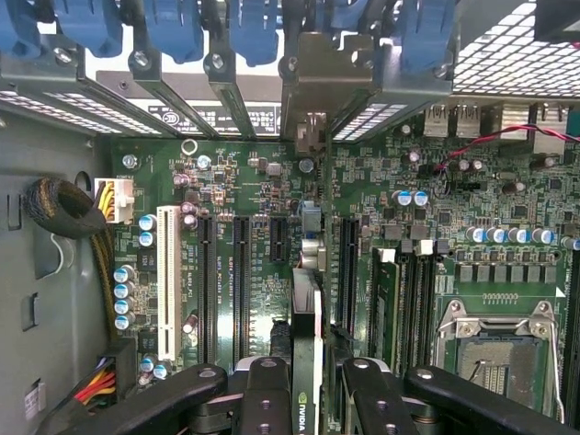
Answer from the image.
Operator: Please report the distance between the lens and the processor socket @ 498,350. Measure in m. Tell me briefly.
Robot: About 0.219m from the camera.
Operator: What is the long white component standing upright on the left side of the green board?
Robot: An expansion card slot
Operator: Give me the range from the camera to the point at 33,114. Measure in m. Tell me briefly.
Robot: Looks like 0.139m.
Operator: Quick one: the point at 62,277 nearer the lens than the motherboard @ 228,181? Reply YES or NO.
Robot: YES
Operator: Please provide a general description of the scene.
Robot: The photo shows the interior of an open computer case with a green circuit board carrying slots, capacitors and connectors. Blue plastic pieces line the top edge, and bundled cables run along the left side. Black gripper arms reach in from the bottom around a card marked NVIDIA.
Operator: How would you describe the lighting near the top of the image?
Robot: The top of the image is brightly lit, with light showing through the openings and vents in the metal case.
